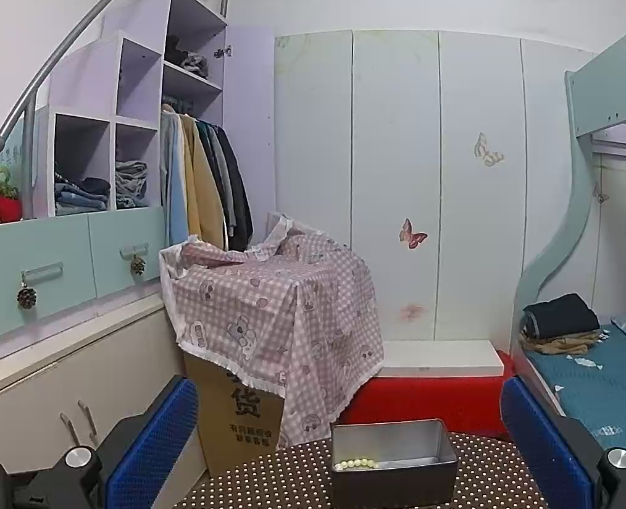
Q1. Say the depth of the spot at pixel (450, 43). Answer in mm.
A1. 1497 millimetres

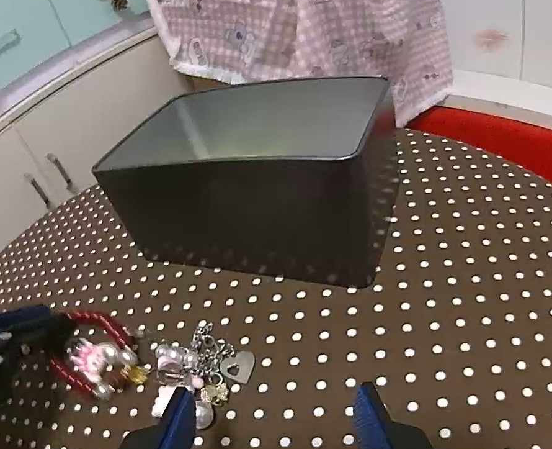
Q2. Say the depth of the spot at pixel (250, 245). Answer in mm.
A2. 183 millimetres

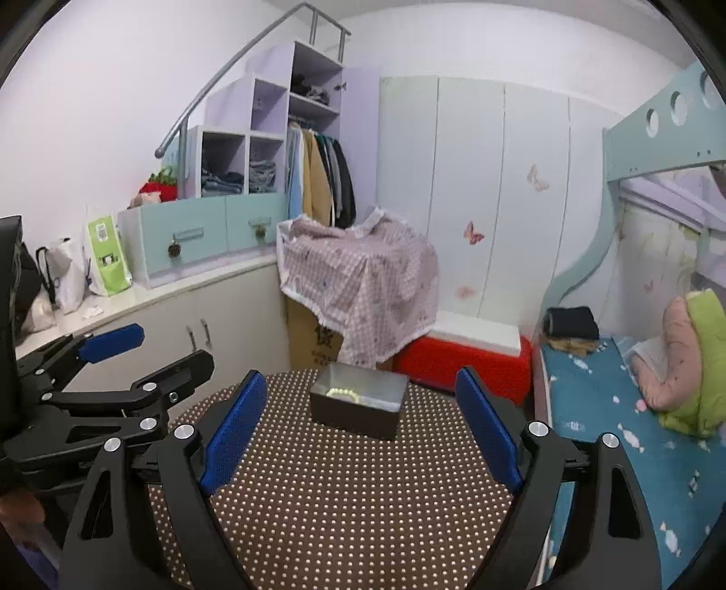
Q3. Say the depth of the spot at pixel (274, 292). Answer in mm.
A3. 1246 millimetres

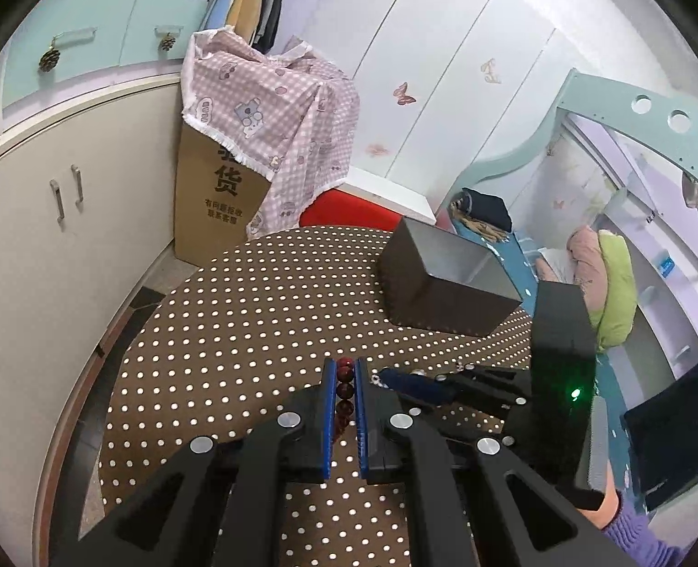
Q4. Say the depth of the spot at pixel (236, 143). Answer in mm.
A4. 707 millimetres

